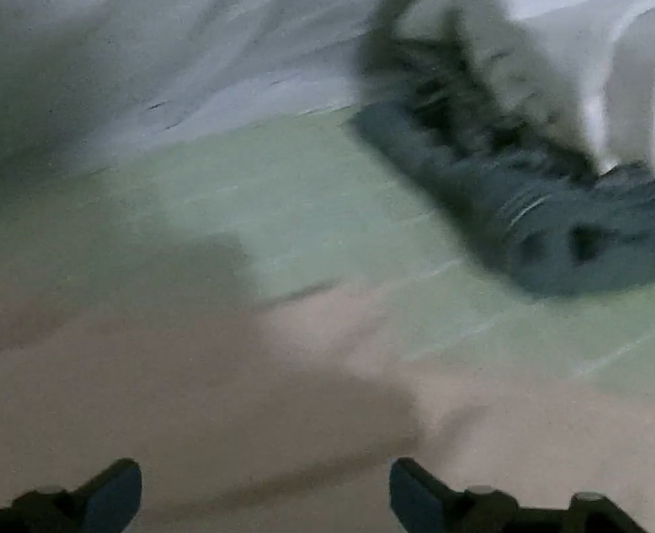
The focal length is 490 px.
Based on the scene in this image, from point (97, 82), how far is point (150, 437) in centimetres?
28.8

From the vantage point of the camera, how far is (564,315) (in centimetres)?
24.4

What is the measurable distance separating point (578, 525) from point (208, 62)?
0.403 metres

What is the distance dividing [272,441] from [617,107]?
0.206 m

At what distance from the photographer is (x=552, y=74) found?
19.5 cm

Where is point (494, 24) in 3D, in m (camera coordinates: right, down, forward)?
(0.089, -0.127, 0.227)

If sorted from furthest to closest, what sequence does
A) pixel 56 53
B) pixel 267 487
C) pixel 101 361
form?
pixel 56 53, pixel 101 361, pixel 267 487

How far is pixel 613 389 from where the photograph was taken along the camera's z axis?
20.8 centimetres

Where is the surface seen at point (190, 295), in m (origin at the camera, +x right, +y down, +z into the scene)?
(-0.074, 0.015, 0.262)

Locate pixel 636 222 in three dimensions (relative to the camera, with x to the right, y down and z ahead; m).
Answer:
(0.173, -0.030, 0.239)

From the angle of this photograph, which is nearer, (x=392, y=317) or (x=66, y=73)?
(x=392, y=317)

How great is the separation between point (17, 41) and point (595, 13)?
36.3 cm

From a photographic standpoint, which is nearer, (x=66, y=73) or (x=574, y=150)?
(x=574, y=150)

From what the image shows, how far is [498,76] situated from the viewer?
0.793 feet

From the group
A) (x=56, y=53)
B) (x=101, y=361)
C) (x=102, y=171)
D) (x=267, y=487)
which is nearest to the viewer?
(x=267, y=487)

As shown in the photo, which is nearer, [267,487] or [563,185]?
[267,487]

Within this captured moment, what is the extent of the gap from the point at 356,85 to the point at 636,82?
1.032 ft

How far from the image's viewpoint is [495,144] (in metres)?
0.266

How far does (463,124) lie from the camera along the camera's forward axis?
0.948ft

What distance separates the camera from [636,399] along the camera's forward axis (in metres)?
0.203

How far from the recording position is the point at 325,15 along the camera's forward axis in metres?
0.394

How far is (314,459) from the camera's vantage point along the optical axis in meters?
0.186

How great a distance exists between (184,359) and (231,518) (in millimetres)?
86
